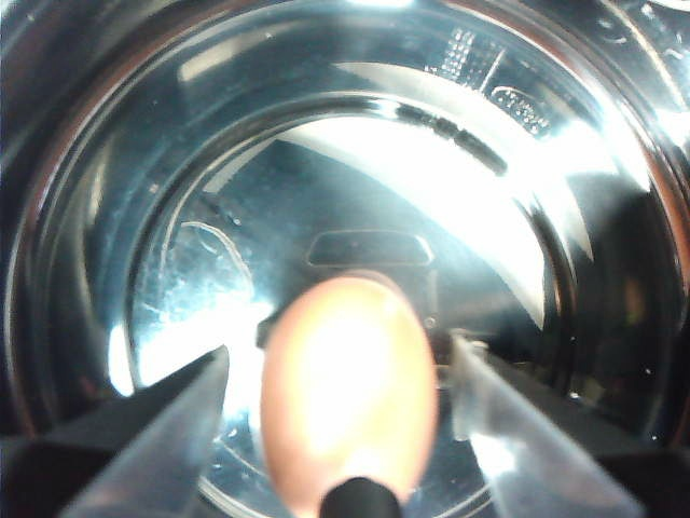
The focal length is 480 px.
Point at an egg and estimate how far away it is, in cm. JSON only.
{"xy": [347, 395], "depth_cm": 9.8}
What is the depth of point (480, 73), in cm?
12.4
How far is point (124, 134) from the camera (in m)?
0.13
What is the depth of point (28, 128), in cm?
10.8
